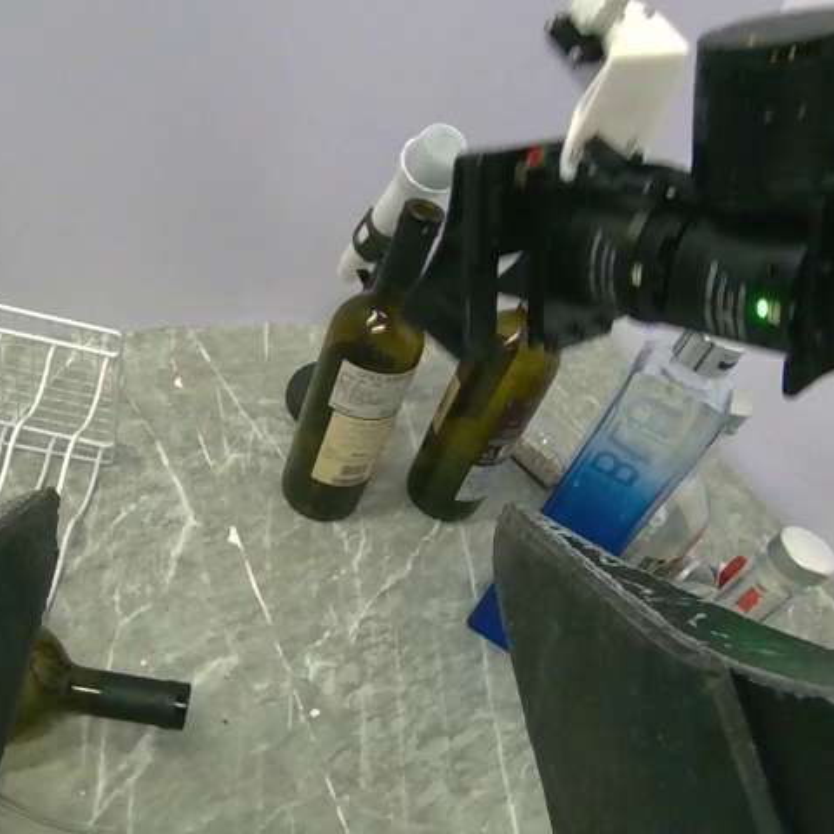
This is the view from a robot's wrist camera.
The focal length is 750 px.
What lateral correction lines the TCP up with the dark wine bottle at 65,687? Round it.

14 centimeters left

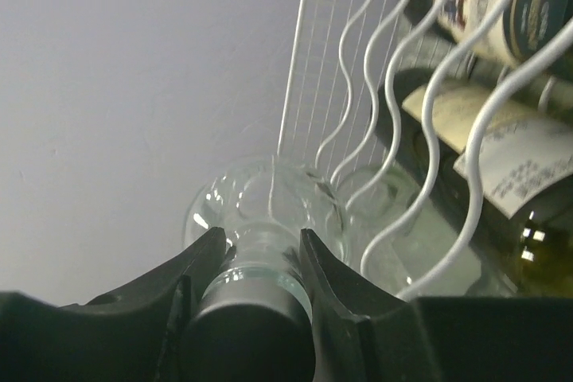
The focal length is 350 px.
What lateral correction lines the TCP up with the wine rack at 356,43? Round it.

11 centimeters right

